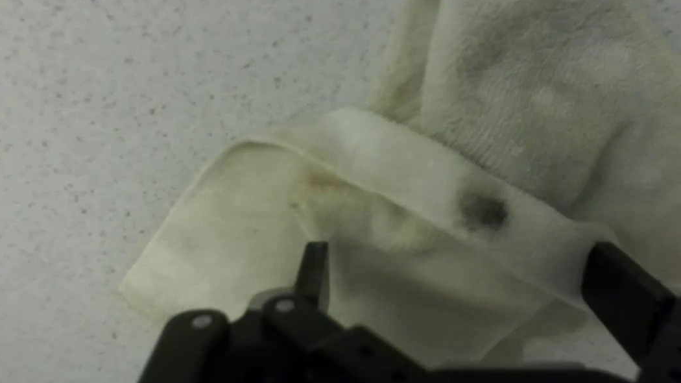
Compute the depth of the spot at 513,263 in camera coordinates.
16.6 centimetres
Between the towel at 412,170 and the spot at 50,235, how far is it?
17.9 centimetres
Does the towel at 412,170 lie farther from the camera than the spot at 262,238?
no
The spot at 211,321 vs the spot at 21,119, which is nearer the lens?
the spot at 211,321
Is the spot at 670,79 farther from the camera than the spot at 50,235, or is it the other way around?
the spot at 50,235
